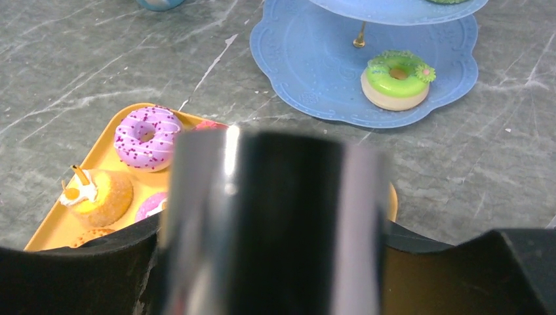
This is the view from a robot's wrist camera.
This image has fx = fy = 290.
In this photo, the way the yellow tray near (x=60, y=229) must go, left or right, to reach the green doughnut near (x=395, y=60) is right.
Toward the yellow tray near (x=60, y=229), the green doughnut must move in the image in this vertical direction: down.
